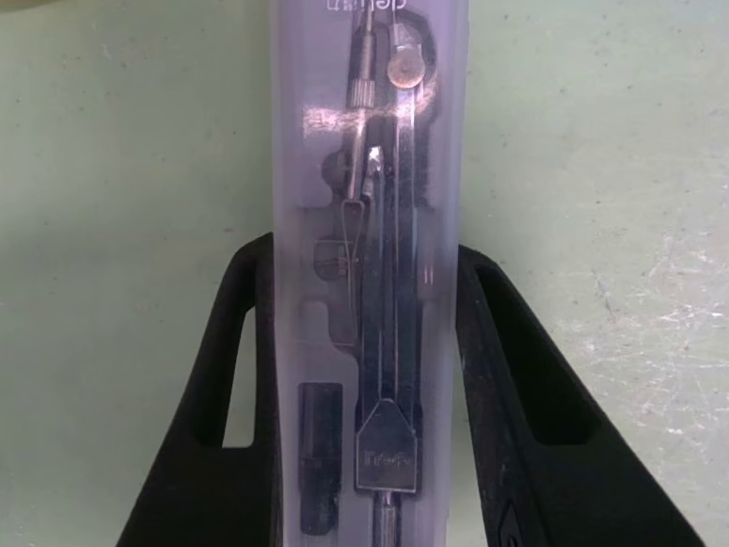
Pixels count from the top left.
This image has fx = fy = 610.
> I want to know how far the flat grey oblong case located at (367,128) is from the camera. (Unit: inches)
Approximately 5.5 inches.
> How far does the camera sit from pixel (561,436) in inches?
Approximately 4.0 inches.
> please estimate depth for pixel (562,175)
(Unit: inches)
Approximately 4.9 inches.
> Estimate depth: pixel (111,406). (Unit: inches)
Approximately 5.4 inches.
